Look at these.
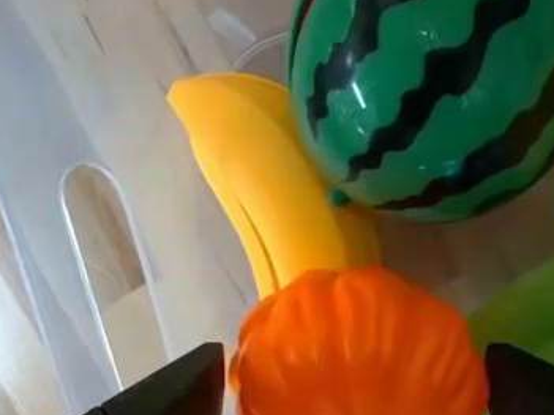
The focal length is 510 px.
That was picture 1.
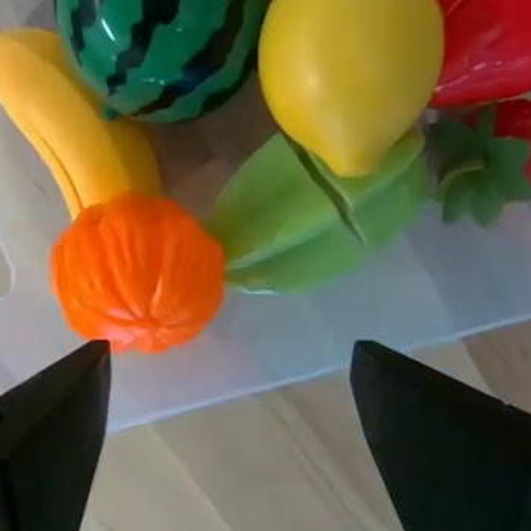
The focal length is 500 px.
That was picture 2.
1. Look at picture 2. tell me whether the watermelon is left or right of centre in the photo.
left
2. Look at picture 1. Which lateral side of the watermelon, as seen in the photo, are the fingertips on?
left
